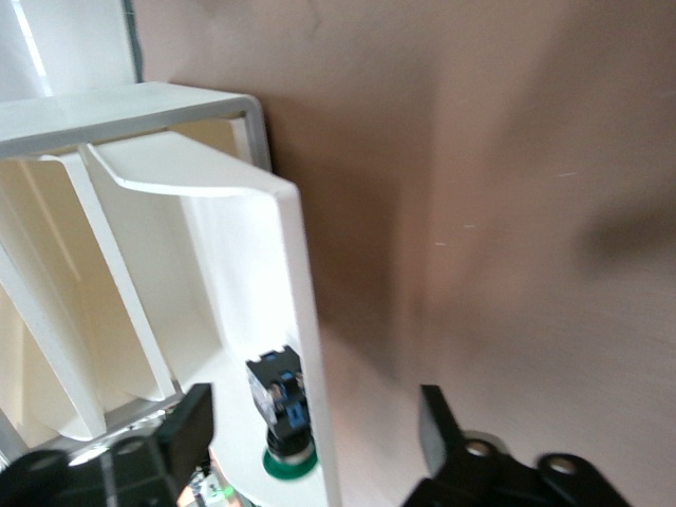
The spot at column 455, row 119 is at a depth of 20.1 cm.
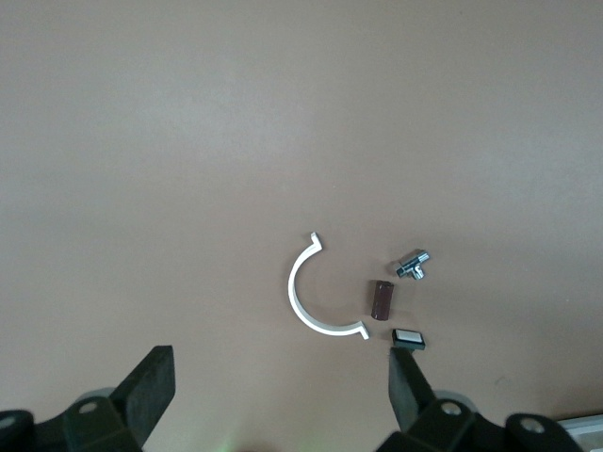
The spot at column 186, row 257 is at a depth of 64.3 cm.
